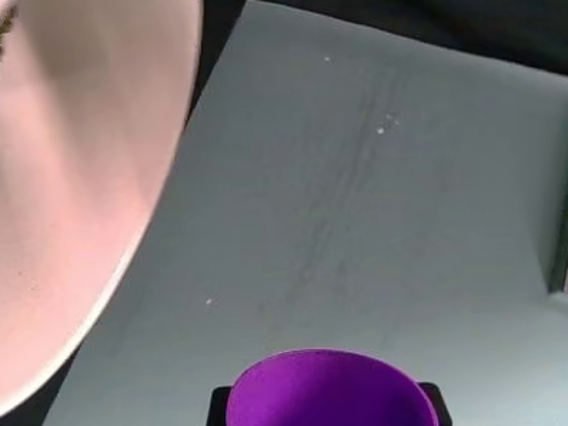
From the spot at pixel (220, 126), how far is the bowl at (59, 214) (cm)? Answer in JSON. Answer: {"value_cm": 63.6}
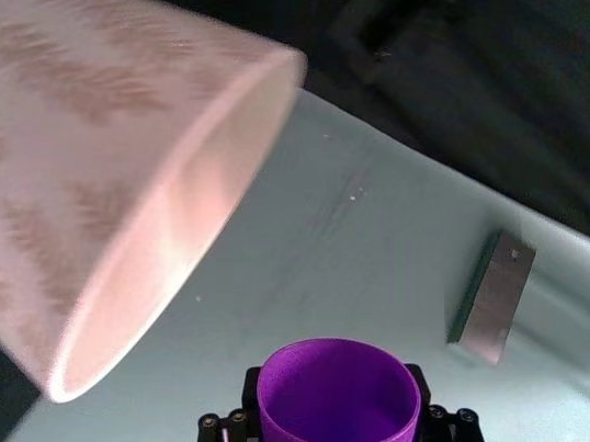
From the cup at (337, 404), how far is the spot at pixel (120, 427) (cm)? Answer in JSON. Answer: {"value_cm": 61.7}
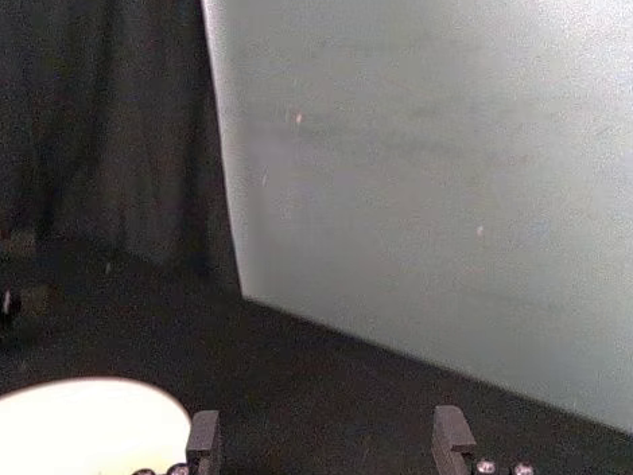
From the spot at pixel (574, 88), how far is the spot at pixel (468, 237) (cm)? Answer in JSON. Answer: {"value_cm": 23.0}
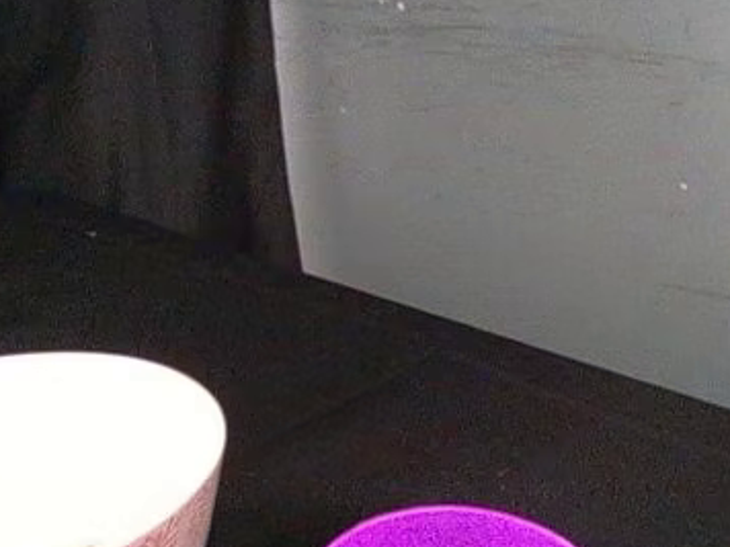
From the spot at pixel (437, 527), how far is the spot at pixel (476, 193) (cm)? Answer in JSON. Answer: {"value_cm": 70.3}
